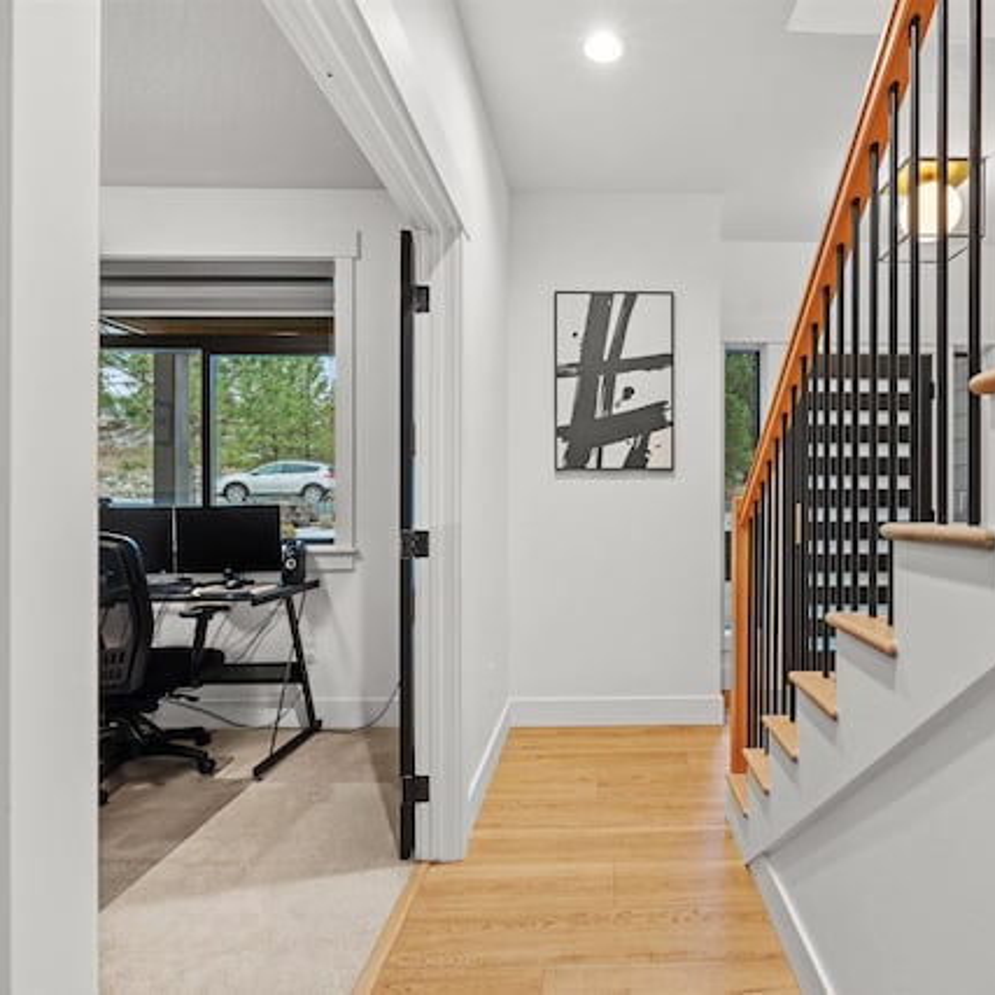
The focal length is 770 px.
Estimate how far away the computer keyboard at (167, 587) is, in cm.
343.3
